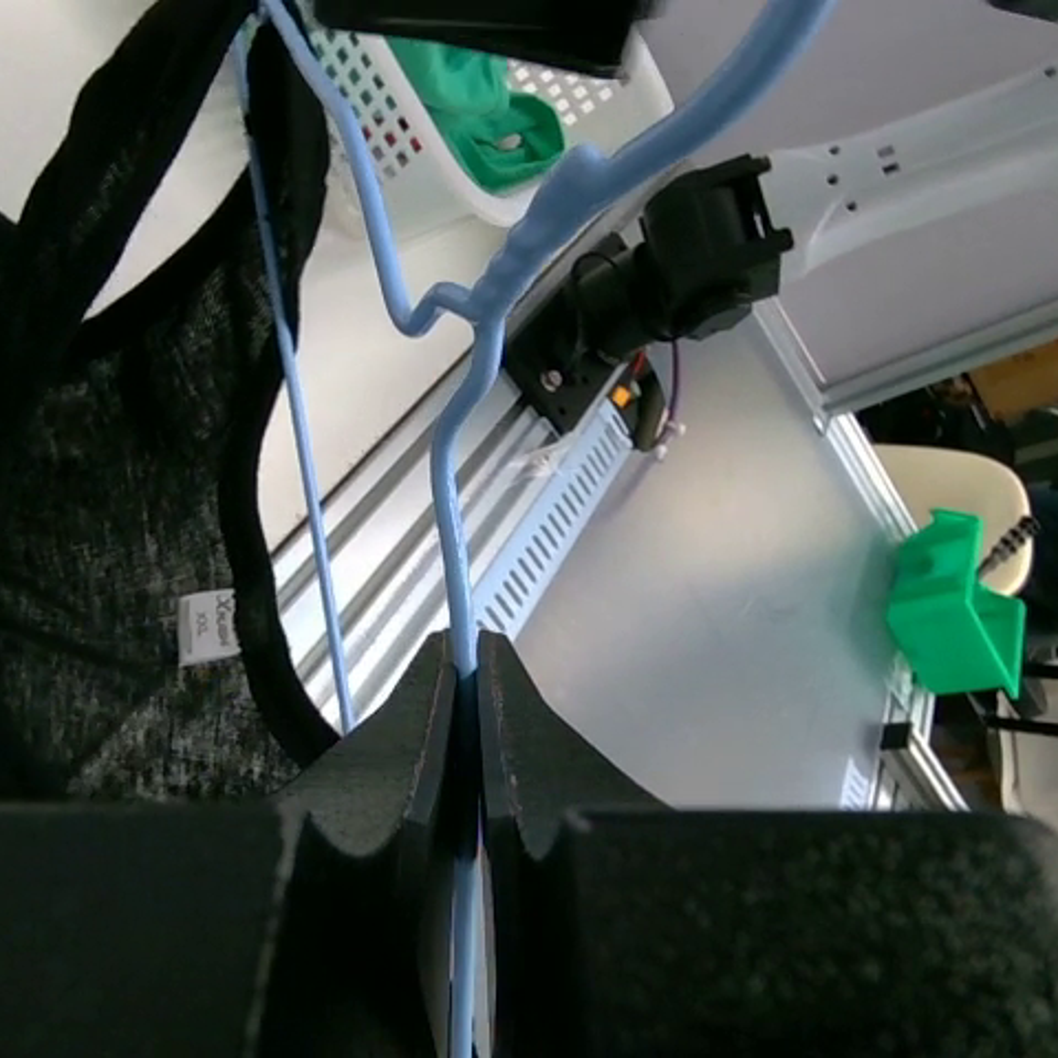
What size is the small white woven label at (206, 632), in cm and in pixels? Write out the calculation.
Physical span ≈ 2.9 cm
Edges: (201, 591), (210, 661)
Apparent span = sqrt((210 - 201)^2 + (661 - 591)^2) = 71 px
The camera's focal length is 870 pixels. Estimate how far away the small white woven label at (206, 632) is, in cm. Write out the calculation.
Distance from the camera = focal length * physical span / apparent span = 870 * 2.9 / 71 = 35.5 cm
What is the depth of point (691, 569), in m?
0.633
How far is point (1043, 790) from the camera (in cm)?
201.6
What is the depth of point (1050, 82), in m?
0.446
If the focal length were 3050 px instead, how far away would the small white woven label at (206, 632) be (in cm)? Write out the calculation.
Distance from the camera = focal length * physical span / apparent span = 3050 * 2.9 / 71 = 124.6 cm
